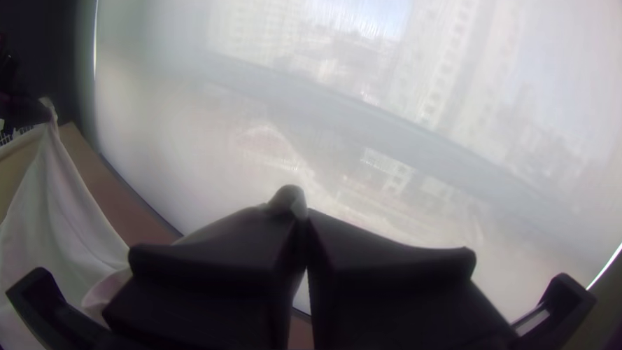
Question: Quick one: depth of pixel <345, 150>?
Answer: It's roughly 14.6 inches from the lens.

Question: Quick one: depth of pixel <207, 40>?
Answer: It's roughly 14.5 inches from the lens.

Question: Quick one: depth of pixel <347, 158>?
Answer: It's roughly 14.8 inches from the lens.

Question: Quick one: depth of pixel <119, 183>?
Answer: It's roughly 13.7 inches from the lens.

